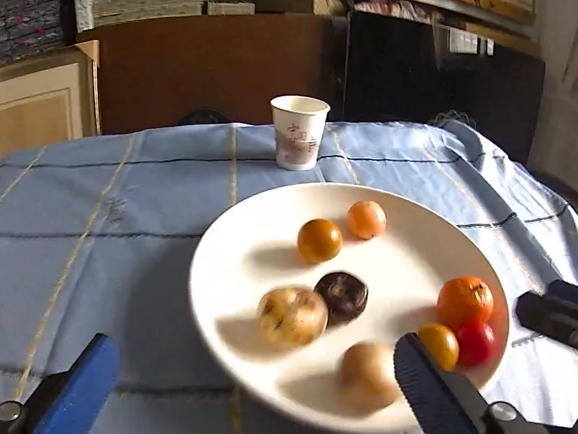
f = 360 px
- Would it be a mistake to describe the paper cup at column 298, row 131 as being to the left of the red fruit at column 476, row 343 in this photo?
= no
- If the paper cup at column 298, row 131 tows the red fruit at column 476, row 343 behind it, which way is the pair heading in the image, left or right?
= left
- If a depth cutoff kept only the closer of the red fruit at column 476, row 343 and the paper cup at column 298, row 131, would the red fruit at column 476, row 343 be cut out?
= no
